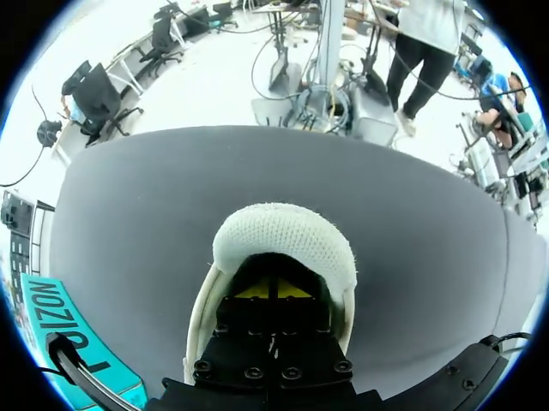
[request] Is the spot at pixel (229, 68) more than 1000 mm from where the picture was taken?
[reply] Yes
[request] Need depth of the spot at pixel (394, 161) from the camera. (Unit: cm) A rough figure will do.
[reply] 17 cm
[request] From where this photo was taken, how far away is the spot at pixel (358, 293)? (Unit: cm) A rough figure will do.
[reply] 14 cm
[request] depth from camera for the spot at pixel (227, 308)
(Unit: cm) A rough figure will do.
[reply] 8 cm
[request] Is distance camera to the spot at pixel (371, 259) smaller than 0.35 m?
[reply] Yes
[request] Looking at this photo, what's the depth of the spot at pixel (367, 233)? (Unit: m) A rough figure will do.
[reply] 0.15 m
